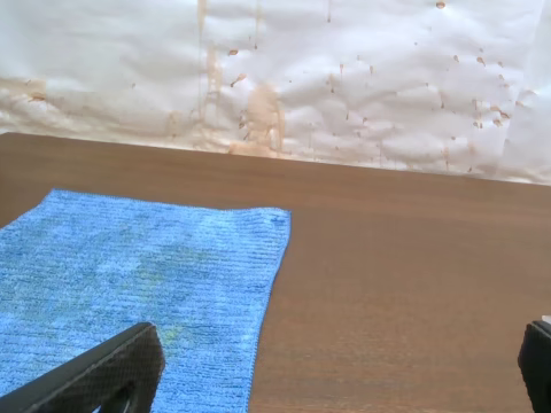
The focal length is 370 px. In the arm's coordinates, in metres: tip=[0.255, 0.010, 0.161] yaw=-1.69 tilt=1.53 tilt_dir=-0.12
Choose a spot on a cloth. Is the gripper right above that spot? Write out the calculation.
Cloth: pixel (123, 275)
Where the gripper would land: below the picture
Gap right in the picture ≈ -0.189 m
Gap up in the picture ≈ 0.190 m
Picture right, in the arm's axes = (cos(yaw), sin(yaw)) = (cos(-1.69), sin(-1.69)) = (-0.119, -0.993)
Picture up, in the arm's axes = (-sin(yaw), cos(yaw)) = (0.993, -0.119)
Move = gap right × picture right + gap up × picture up = -0.189 × (-0.119, -0.993) + 0.190 × (0.993, -0.119) = (0.211, 0.165) m
New position = tip + move = (0.255, 0.010) + (0.211, 0.165) = (0.466, 0.175) m
Length of the move = √(0.211² + 0.165²) = 0.268 m
Lined up (within 0.02 m)? 0.268 ≥ 0.02, so no
